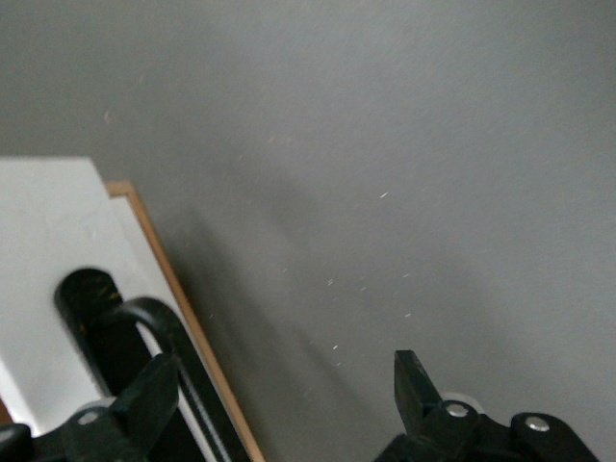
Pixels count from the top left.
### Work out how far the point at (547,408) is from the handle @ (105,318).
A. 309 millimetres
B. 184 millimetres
A. 309 millimetres

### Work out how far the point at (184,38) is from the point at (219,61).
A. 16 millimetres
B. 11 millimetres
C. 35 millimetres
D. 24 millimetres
C. 35 millimetres

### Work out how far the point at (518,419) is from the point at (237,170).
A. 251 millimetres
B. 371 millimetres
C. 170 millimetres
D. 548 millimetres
A. 251 millimetres

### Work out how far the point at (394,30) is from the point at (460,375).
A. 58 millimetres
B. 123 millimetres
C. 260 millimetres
C. 260 millimetres

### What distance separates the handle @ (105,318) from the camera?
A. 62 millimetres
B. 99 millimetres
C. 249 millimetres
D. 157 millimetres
D. 157 millimetres

